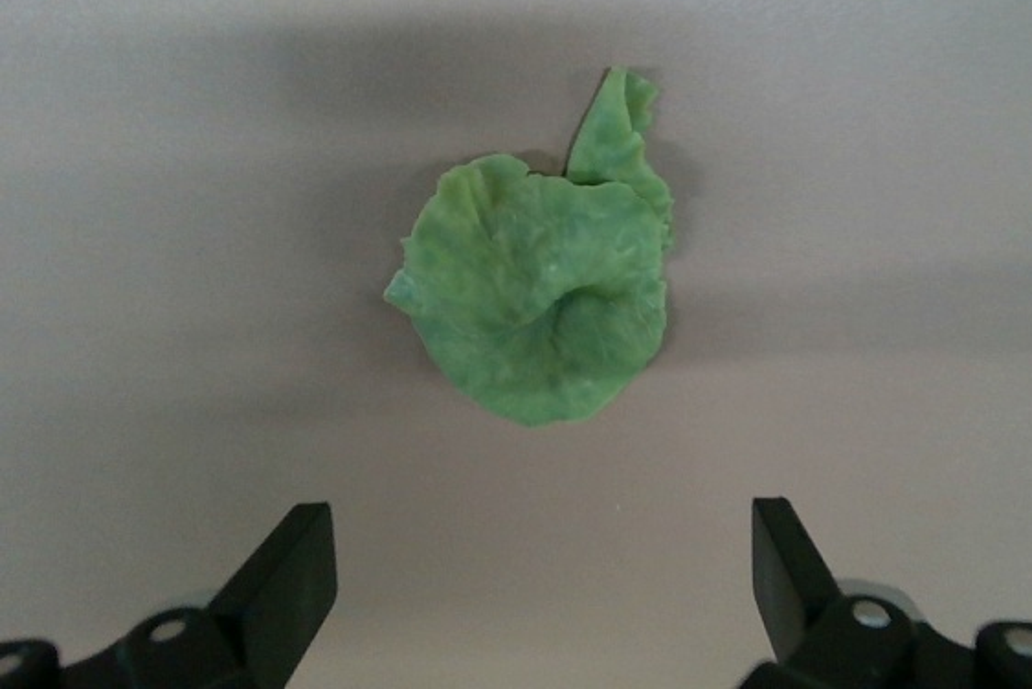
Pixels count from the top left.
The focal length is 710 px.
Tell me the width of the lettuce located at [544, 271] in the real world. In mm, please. 108 millimeters
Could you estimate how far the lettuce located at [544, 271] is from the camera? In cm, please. 23.5 centimeters
